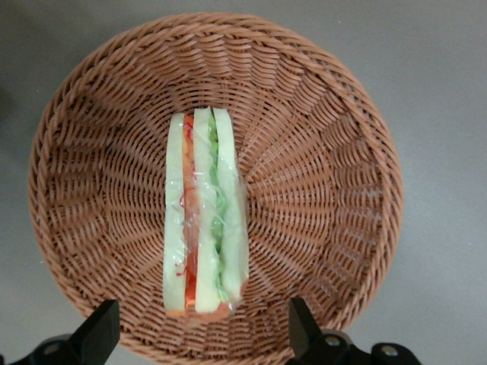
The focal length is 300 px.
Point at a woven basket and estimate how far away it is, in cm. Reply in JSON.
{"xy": [327, 175], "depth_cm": 26.2}
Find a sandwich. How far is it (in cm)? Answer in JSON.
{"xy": [204, 214], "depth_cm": 18.7}
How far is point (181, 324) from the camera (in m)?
0.284
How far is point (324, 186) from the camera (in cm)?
26.3
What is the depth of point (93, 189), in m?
0.271
